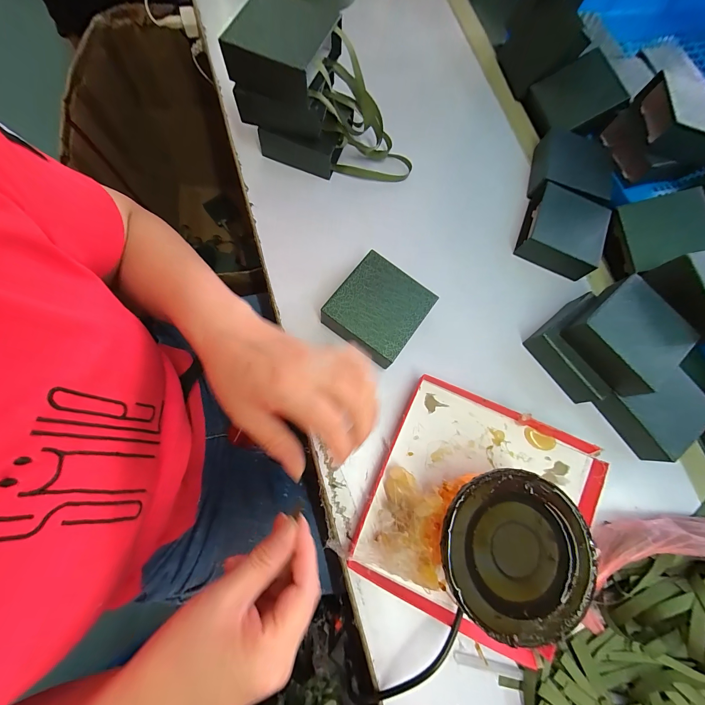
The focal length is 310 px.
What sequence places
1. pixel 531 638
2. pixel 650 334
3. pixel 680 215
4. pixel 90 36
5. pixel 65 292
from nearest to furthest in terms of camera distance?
pixel 65 292, pixel 531 638, pixel 650 334, pixel 680 215, pixel 90 36

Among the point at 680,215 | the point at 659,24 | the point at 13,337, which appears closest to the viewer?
the point at 13,337

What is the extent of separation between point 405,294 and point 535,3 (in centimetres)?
49.1

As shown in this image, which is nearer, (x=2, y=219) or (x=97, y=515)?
(x=2, y=219)

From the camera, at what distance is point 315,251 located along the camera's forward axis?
20.58 inches

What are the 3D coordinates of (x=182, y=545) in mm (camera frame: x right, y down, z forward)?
(-205, 234, 375)

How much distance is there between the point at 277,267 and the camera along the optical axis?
22.43 inches

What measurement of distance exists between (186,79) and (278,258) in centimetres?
64.1

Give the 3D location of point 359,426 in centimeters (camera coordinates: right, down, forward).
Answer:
(0.6, 5.5, 22.8)

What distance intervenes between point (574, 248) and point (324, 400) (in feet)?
1.185

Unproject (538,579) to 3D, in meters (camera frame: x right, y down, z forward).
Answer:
(0.142, 0.173, 0.230)

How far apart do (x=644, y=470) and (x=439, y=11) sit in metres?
0.678

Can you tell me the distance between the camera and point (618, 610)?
0.933ft

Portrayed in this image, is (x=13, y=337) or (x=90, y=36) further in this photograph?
(x=90, y=36)

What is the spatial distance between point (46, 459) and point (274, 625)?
0.160 meters

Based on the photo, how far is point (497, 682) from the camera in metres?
0.272

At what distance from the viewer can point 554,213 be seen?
0.388m

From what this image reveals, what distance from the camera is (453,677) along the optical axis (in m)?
0.271

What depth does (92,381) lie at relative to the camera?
0.198 m

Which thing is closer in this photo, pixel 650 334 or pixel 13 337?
pixel 13 337

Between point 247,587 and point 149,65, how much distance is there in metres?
1.092

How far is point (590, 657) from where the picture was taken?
0.916ft

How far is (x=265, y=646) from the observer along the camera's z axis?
174 mm
